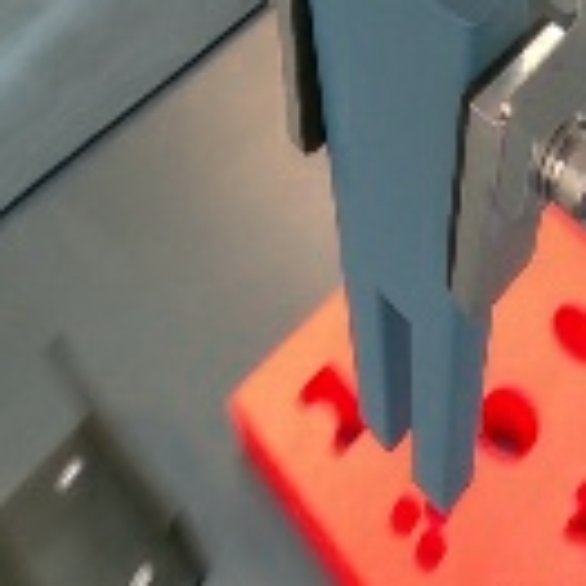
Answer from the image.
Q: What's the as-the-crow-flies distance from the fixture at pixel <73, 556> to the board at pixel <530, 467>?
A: approx. 27.7 cm
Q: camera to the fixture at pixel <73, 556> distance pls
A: approx. 43.8 cm
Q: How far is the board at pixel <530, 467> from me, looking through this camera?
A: approx. 38.3 cm
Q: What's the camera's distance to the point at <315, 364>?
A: approx. 42.8 cm
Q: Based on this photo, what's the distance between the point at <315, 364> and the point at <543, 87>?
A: approx. 33.3 cm
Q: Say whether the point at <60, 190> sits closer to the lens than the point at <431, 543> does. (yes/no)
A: no
